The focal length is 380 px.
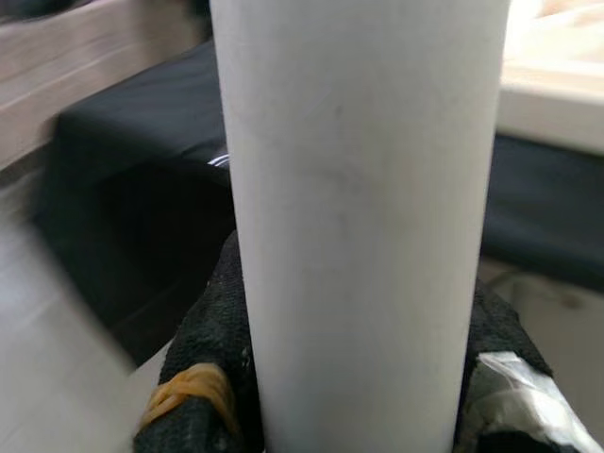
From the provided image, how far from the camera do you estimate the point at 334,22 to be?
45 mm

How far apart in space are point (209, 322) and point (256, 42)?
0.043 metres

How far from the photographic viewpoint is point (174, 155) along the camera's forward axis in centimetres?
29.4

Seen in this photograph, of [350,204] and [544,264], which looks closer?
[350,204]

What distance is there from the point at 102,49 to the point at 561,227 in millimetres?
1004

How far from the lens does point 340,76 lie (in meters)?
0.047

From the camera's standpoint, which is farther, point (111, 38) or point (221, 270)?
point (111, 38)

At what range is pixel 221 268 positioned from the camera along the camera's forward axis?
76 millimetres

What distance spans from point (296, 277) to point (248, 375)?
1.9cm

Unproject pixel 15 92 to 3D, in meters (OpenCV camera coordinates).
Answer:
(-0.586, -0.268, 0.784)

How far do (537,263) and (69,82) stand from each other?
0.983m

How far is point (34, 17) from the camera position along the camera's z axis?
0.782 meters

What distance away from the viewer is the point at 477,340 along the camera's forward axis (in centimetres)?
6.3

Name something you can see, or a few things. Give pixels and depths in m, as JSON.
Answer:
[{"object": "leg", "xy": [359, 217], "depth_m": 0.053}]

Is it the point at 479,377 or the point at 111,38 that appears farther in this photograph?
the point at 111,38

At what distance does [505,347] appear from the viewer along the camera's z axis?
6.1 centimetres

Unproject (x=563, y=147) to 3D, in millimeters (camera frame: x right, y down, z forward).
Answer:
(174, -51, 253)

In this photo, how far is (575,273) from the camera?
177 millimetres
